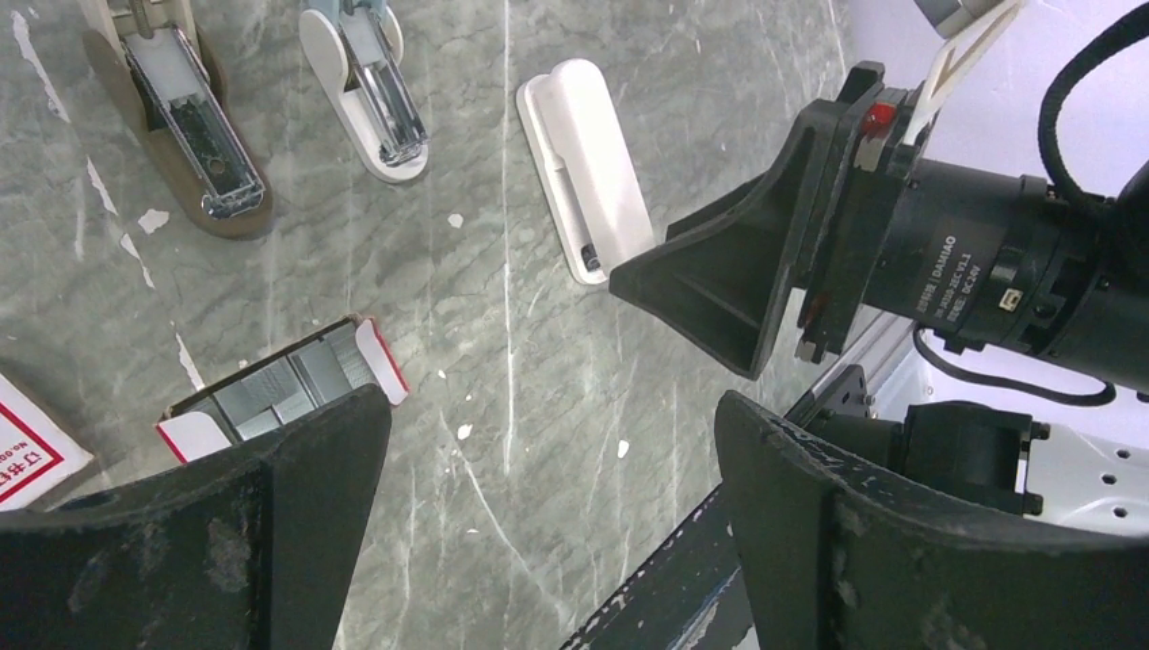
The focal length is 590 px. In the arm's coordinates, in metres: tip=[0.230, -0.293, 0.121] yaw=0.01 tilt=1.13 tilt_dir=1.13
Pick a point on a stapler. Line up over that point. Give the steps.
Stapler: at (153, 60)
Spot straight below the gripper: (362, 382)
Error right in the image: about -0.077 m
Error up in the image: about 0.094 m
Image right, in the arm's axes = (cos(yaw), sin(yaw)) = (cos(0.01), sin(0.01)) = (1.000, 0.010)
Image up, in the arm's axes = (-sin(yaw), cos(yaw)) = (-0.010, 1.000)
Move = error right * image right + error up * image up = -0.077 * (1.000, 0.010) + 0.094 * (-0.010, 1.000) = (-0.078, 0.093) m
New position = tip + move = (0.230, -0.293) + (-0.078, 0.093) = (0.152, -0.200) m
Distance to move = sqrt((-0.078)^2 + 0.093^2) = 0.121 m
Lined up before the move (within 0.02 m)? 0.121 >= 0.02, so no
